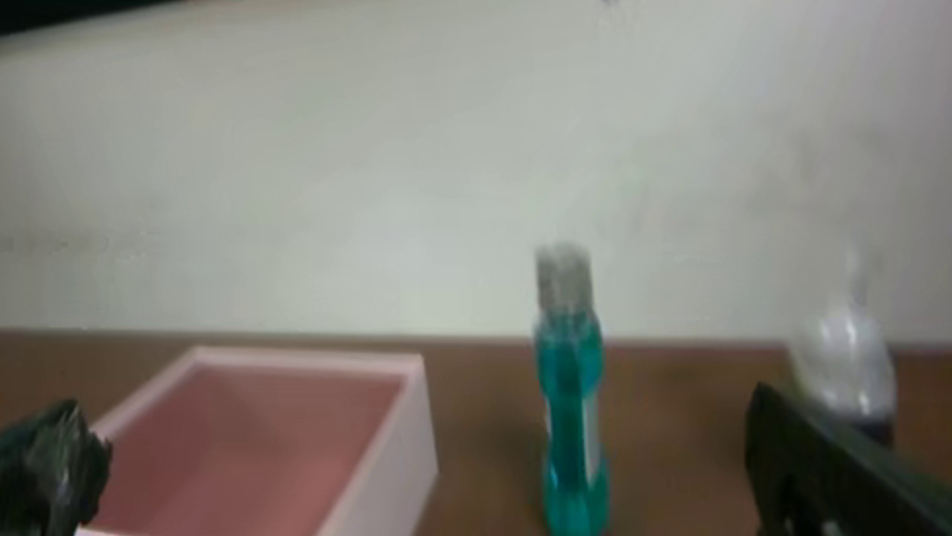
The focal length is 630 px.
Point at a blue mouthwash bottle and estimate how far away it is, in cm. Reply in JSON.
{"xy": [569, 334], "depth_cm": 35.2}
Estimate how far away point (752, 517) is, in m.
0.38
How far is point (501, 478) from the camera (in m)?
0.44
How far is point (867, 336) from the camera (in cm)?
32.4
